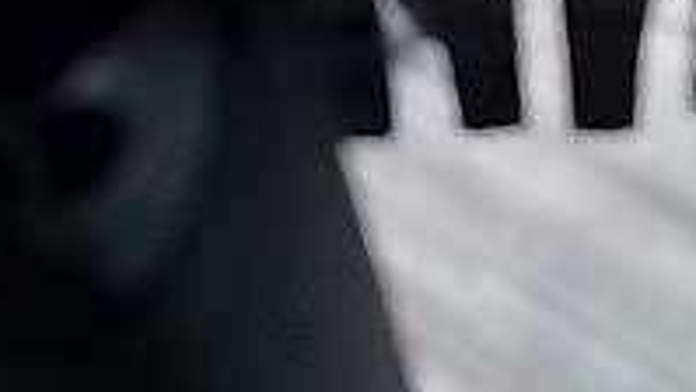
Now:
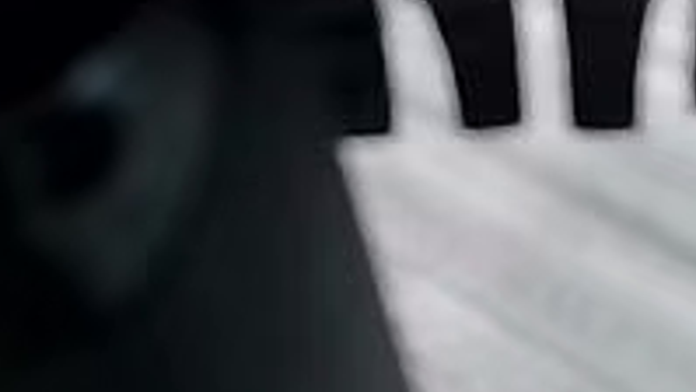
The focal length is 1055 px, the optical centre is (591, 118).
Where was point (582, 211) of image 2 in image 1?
[650, 209]
